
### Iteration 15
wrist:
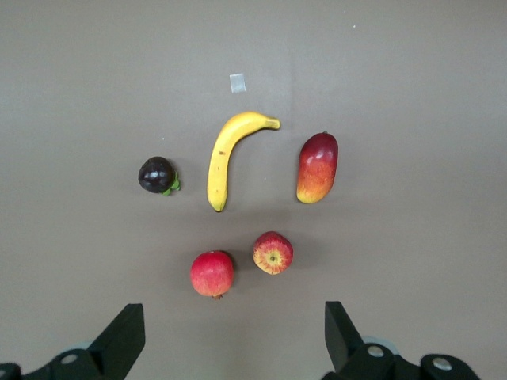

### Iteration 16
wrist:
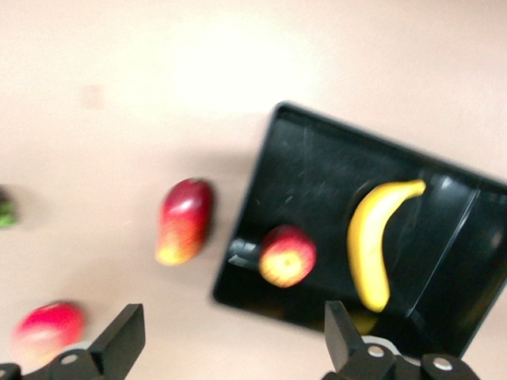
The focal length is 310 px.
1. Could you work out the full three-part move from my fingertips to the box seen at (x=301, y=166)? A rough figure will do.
right 7 centimetres, up 8 centimetres, forward 25 centimetres
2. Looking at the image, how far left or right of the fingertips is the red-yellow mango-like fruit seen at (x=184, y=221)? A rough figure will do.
left 8 centimetres
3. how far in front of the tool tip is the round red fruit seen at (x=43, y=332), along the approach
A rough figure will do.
23 centimetres
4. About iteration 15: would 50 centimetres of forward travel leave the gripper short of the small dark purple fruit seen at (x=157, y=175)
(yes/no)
no
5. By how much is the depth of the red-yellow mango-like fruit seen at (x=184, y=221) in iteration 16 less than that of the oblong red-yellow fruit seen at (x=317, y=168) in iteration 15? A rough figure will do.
12 centimetres
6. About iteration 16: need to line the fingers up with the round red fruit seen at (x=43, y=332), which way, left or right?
left
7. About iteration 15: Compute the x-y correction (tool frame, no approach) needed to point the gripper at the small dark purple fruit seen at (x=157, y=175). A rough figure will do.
left 15 centimetres, up 6 centimetres
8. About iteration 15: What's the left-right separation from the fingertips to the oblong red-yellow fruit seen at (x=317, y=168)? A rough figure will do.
right 11 centimetres
